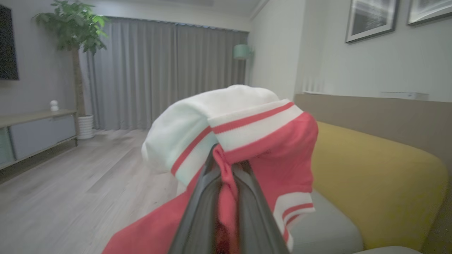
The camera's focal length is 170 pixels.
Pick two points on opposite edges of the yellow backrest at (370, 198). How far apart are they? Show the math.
True size ≈ 43.8 cm
Edges: (361, 234), (386, 139)
Apparent size = √((386 − 361)² + (234 − 139)²) = 98 px
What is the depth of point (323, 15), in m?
1.699
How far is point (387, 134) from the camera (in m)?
0.913
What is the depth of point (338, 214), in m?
0.772
